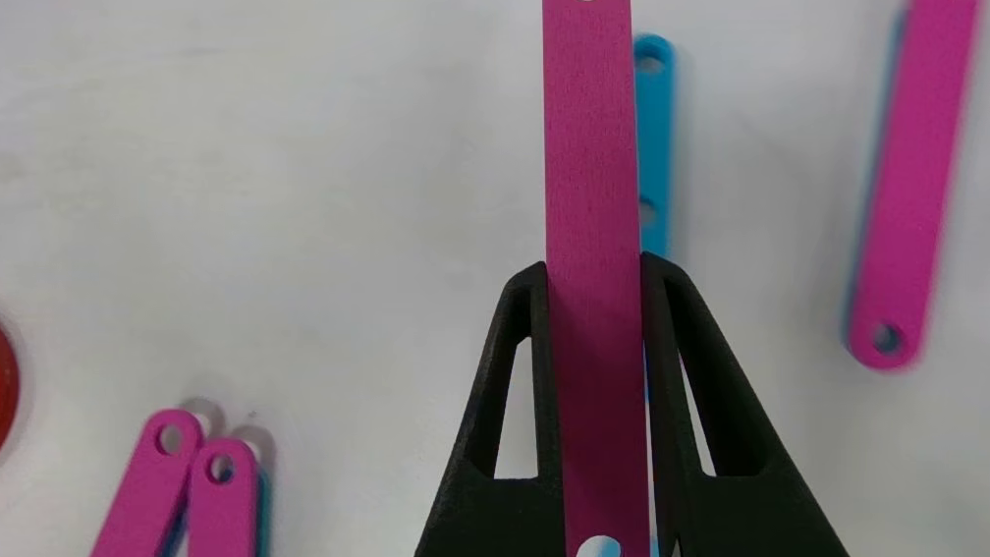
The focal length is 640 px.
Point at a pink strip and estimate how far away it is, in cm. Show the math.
Location: (588, 142)
Endpoints: (546, 270), (639, 266)
Apparent size = √((639 − 546)² + (270 − 266)²) = 93 px
Real size ≈ 1.8 cm
Depth = focal length × real size / apparent size = 640 × 1.8 / 93 = 12.4 cm
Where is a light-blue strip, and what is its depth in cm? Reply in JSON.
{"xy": [654, 124], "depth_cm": 20.0}
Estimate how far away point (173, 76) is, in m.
0.231
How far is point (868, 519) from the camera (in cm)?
18.2
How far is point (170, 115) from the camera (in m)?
0.228
